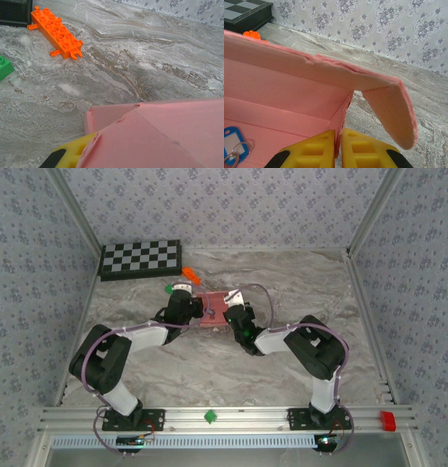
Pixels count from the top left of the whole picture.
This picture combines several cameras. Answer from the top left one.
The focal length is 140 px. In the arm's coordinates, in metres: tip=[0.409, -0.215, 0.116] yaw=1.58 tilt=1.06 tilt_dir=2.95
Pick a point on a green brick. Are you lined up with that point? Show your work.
Green brick: at (4, 68)
Where the gripper would land if it went straight down: (89, 152)
Gap right in the picture ≈ -0.120 m
Gap up in the picture ≈ 0.088 m
Picture right, in the arm's axes = (cos(yaw), sin(yaw)) = (cos(1.58), sin(1.58)) = (-0.009, 1.000)
Picture up, in the arm's axes = (-sin(yaw), cos(yaw)) = (-1.000, -0.009)
Move = gap right · picture right + gap up · picture up = -0.120 · (-0.009, 1.000) + 0.088 · (-1.000, -0.009) = (-0.087, -0.121) m
Target = tip + move = (0.409, -0.215) + (-0.087, -0.121) = (0.322, -0.336) m
Length of the move = √((-0.087)² + (-0.121)²) = 0.149 m
Lined up (within 0.02 m)? 0.149 ≥ 0.02, so no
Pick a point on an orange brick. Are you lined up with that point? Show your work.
Orange brick: at (56, 33)
Where the gripper would land if it went straight down: (89, 152)
Gap right in the picture ≈ -0.076 m
Gap up in the picture ≈ 0.163 m
Picture right, in the arm's axes = (cos(yaw), sin(yaw)) = (cos(1.58), sin(1.58)) = (-0.009, 1.000)
Picture up, in the arm's axes = (-sin(yaw), cos(yaw)) = (-1.000, -0.009)
Move = gap right · picture right + gap up · picture up = -0.076 · (-0.009, 1.000) + 0.163 · (-1.000, -0.009) = (-0.162, -0.077) m
Target = tip + move = (0.409, -0.215) + (-0.162, -0.077) = (0.247, -0.292) m
Length of the move = √((-0.162)² + (-0.077)²) = 0.179 m
Lined up (within 0.02 m)? 0.179 ≥ 0.02, so no
